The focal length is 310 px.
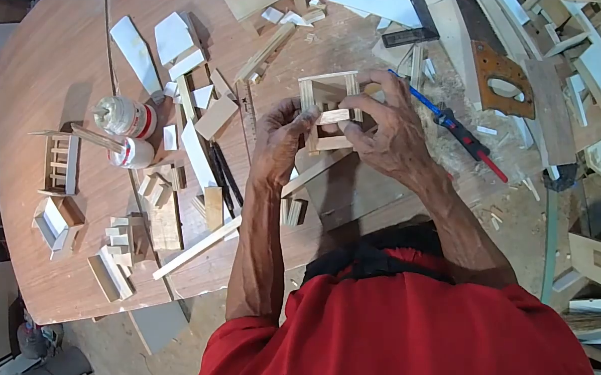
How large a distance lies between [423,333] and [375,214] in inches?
12.57

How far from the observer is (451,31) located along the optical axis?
49.0 cm

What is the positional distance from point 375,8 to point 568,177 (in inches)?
52.89

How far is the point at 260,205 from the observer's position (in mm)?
393

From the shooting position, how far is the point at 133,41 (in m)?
0.63

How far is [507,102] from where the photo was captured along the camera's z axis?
1.440ft

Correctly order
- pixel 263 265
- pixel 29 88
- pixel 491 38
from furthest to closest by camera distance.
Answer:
pixel 29 88 → pixel 491 38 → pixel 263 265

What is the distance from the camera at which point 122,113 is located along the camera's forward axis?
508 millimetres

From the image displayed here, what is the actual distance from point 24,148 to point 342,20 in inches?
43.35

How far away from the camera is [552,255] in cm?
114.6

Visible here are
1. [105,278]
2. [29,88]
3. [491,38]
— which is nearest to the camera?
[491,38]

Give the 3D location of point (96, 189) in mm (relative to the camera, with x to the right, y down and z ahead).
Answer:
(-512, 5, 652)

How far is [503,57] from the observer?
446 millimetres

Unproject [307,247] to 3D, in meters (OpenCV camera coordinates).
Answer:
(0.014, 0.111, 0.564)

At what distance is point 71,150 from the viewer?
64.3 centimetres

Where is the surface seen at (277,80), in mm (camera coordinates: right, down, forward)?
(-45, -206, 568)

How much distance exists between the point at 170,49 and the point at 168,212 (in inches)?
13.54

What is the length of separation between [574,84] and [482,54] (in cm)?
25.6

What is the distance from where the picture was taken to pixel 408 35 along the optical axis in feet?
1.67

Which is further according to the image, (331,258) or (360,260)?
(331,258)

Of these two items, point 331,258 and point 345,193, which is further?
point 345,193

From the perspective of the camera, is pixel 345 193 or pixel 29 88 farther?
pixel 29 88

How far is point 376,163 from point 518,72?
373 millimetres
